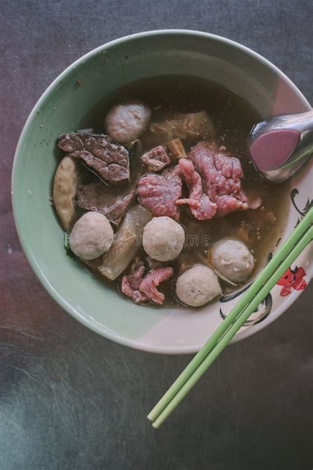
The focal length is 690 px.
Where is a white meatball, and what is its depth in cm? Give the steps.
Position in the image: (91, 236)
Endpoints: (79, 257), (102, 214)
Apparent size = sqrt((102 - 79)^2 + (257 - 214)^2) = 49 px
Physical size: about 2.8 cm
Depth = focal length * physical size / apparent size = 690 * 2.8 / 49 = 39.4 cm
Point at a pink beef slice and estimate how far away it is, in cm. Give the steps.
Position in the image: (220, 178)
Endpoints: (200, 142), (237, 208)
Apparent size = sqrt((237 - 200)^2 + (208 - 142)^2) = 76 px
Physical size: about 4.5 cm
Depth = focal length * physical size / apparent size = 690 * 4.5 / 76 = 40.9 cm
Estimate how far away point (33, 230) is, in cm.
37.9
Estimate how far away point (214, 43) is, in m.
0.375
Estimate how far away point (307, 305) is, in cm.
42.3
